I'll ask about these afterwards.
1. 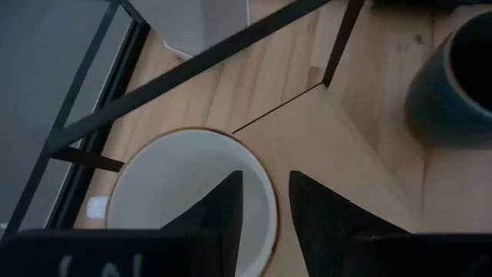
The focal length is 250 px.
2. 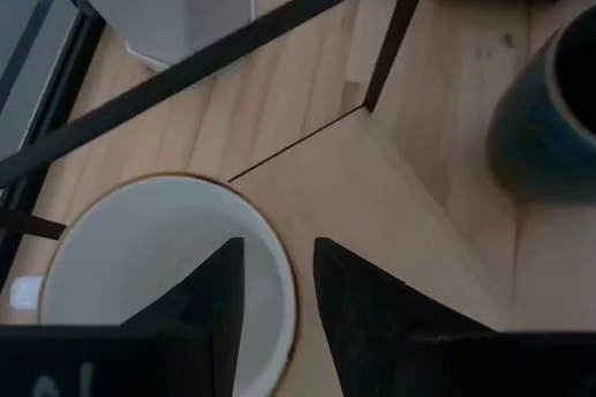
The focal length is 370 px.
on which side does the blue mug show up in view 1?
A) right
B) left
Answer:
A
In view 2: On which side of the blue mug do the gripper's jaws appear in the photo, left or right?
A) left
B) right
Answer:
A
